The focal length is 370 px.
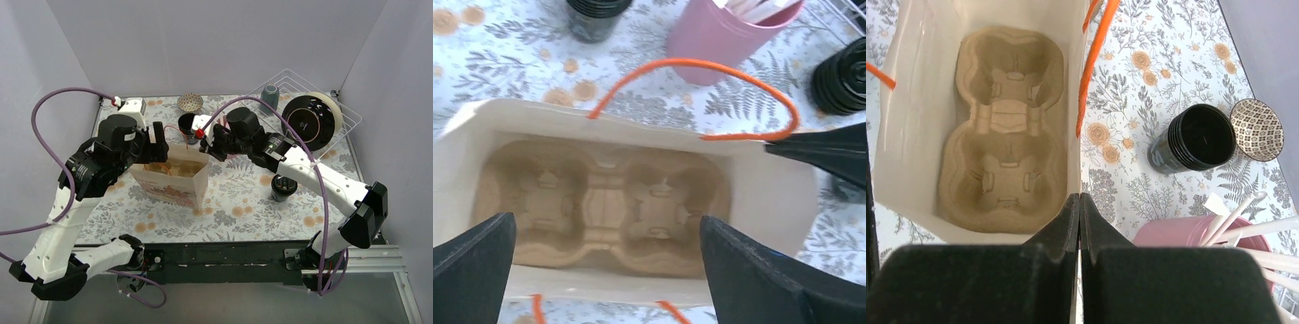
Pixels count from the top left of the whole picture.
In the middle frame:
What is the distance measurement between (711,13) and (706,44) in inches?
1.81

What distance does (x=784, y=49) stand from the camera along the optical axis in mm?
586

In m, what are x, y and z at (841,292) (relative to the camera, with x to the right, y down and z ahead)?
(0.038, 0.026, 0.077)

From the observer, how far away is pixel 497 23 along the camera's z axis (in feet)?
1.575

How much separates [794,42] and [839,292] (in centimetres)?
58.4

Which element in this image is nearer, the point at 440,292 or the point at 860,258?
the point at 440,292

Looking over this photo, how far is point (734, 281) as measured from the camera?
0.109 meters

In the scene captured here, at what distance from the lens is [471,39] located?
468 mm

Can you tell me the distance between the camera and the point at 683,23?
0.466 meters

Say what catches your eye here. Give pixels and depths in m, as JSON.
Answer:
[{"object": "lidded takeout coffee", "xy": [862, 73], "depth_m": 0.528}, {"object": "pulp cup carrier", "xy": [604, 203], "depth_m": 0.320}]

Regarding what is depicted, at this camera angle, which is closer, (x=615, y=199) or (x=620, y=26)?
(x=615, y=199)

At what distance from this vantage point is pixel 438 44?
0.457 meters

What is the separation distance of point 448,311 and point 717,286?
8.3 cm

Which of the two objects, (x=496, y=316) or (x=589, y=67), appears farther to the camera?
(x=589, y=67)

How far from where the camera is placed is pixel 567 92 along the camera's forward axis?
490 millimetres

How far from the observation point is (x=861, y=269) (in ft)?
1.836

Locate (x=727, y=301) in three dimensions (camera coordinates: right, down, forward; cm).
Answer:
(2.4, 4.3, 11.5)

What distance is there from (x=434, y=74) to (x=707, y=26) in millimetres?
339
